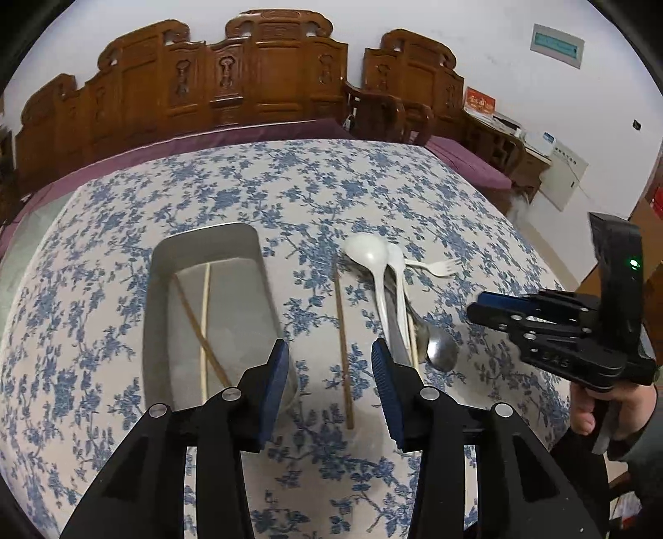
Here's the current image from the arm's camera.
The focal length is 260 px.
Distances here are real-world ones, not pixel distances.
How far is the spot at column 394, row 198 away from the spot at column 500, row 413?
~44.6 cm
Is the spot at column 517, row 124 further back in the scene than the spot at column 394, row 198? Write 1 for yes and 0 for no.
1
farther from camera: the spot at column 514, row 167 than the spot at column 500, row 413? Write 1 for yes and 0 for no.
1
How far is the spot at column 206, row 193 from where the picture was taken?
~40.0 cm
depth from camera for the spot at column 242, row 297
~27.1 cm
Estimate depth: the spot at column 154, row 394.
~15.5 cm
